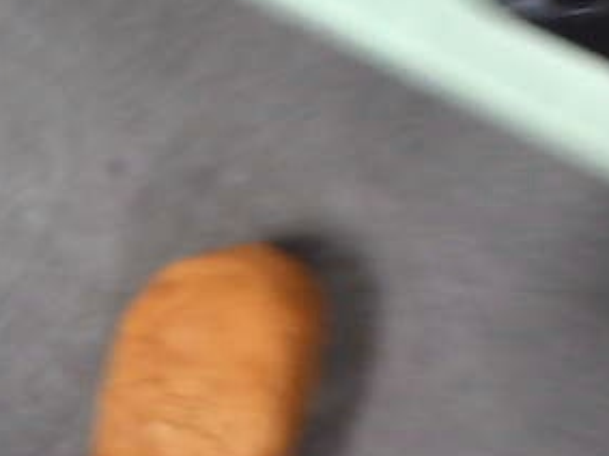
> I'd like the distance from the camera to the potato seen at (203, 407).
Around 24.1 centimeters
> From this vantage point, how far off is pixel (173, 194)?
Around 30.1 centimeters
> Distance of pixel (480, 246) from the lens?
Around 27.6 centimeters
> What depth would a depth sensor at the camera report for pixel (323, 97)?
Around 29.4 centimeters
> Please give distance of the potato seen at (203, 407) from pixel (390, 61).
Around 9.9 centimeters
> camera to pixel (235, 280) distance pls
Around 25.0 centimeters
